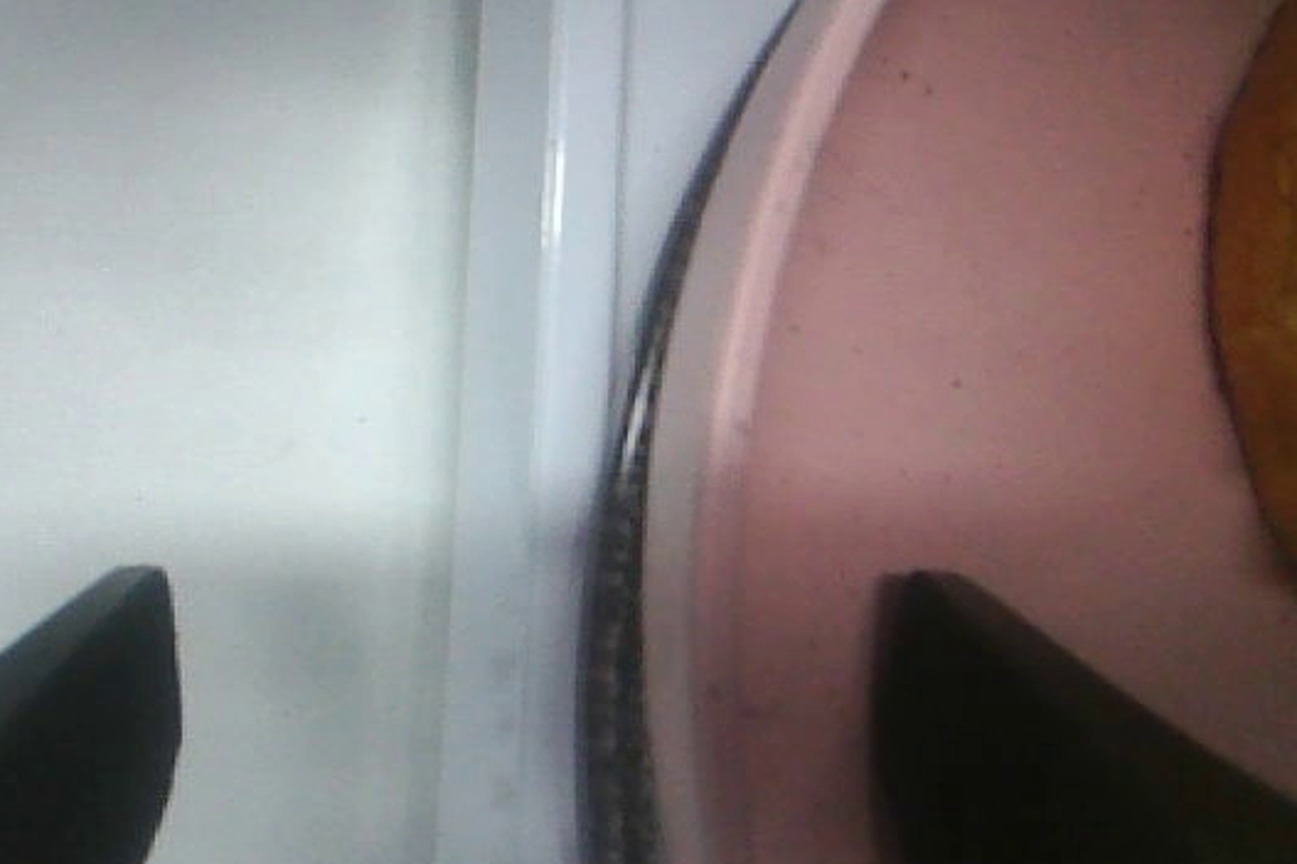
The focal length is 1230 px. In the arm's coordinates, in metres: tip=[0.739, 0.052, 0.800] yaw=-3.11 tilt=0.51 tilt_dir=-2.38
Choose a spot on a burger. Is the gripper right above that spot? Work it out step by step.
Burger: at (1283, 363)
Spot straight below the gripper: (531, 663)
Error right in the image ≈ 0.072 m
Error up in the image ≈ 0.030 m
Image right, in the arm's axes = (cos(yaw), sin(yaw)) = (cos(-3.11), sin(-3.11)) = (-1.000, -0.032)
Image up, in the arm's axes = (-sin(yaw), cos(yaw)) = (0.032, -1.000)
Move = error right · image right + error up · image up = 0.072 · (-1.000, -0.032) + 0.030 · (0.032, -1.000) = (-0.071, -0.032) m
Goal = tip + move = (0.739, 0.052) + (-0.071, -0.032) = (0.668, 0.020) m
Length of the move = √((-0.071)² + (-0.032)²) = 0.078 m
Lined up (within 0.02 m)? 0.078 ≥ 0.02, so no
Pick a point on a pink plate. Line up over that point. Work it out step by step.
Pink plate: at (921, 414)
Spot straight below the gripper: (531, 663)
Error right in the image ≈ 0.036 m
Error up in the image ≈ 0.025 m
Image right, in the arm's axes = (cos(yaw), sin(yaw)) = (cos(-3.11), sin(-3.11)) = (-1.000, -0.032)
Image up, in the arm's axes = (-sin(yaw), cos(yaw)) = (0.032, -1.000)
Move = error right · image right + error up · image up = 0.036 · (-1.000, -0.032) + 0.025 · (0.032, -1.000) = (-0.035, -0.026) m
Goal = tip + move = (0.739, 0.052) + (-0.035, -0.026) = (0.704, 0.026) m
Length of the move = √((-0.035)² + (-0.026)²) = 0.044 m
Lined up already (within 0.02 m)? 0.044 ≥ 0.02, so no
